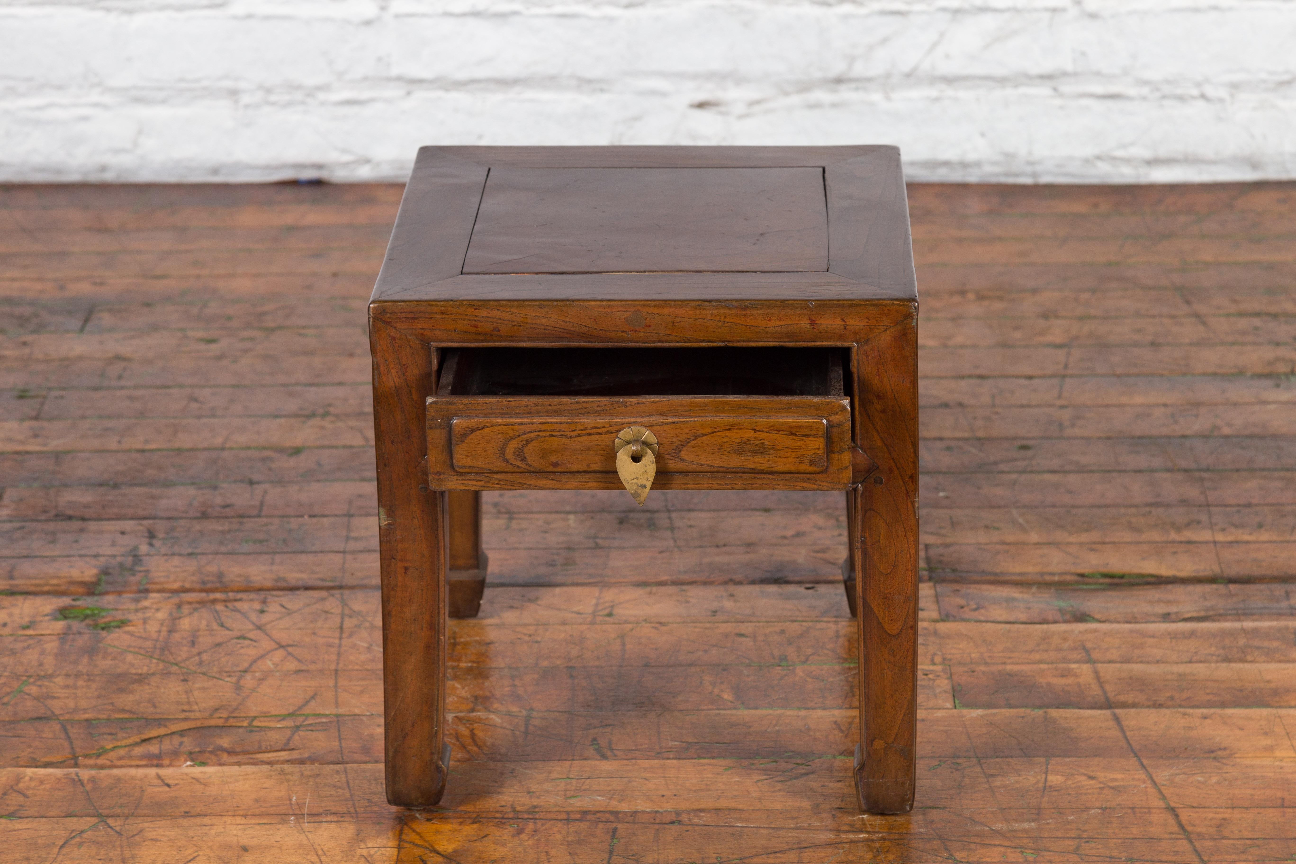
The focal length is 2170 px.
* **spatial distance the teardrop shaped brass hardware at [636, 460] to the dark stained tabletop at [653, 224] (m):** 0.2
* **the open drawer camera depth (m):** 1.7
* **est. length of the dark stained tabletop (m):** 0.4
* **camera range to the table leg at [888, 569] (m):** 1.7
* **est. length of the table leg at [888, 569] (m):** 0.4
